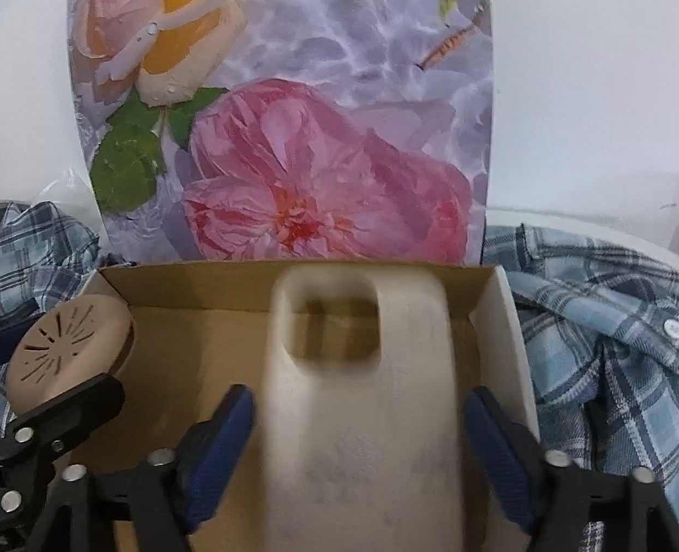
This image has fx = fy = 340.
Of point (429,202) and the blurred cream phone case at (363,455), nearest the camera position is the blurred cream phone case at (363,455).
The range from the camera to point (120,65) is 0.158 m.
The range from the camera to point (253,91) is 0.155 m.
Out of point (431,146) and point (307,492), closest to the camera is point (307,492).
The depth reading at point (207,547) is 0.104 m.
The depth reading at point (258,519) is 0.113 m.
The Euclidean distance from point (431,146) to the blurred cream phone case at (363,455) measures 0.141 m.
